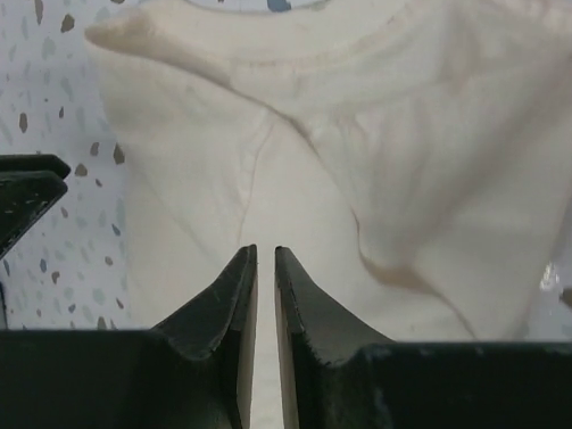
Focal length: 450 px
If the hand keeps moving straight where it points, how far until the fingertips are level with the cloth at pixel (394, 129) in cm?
6.3 centimeters

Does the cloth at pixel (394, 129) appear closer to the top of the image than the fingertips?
Yes

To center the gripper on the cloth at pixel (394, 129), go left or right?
Right

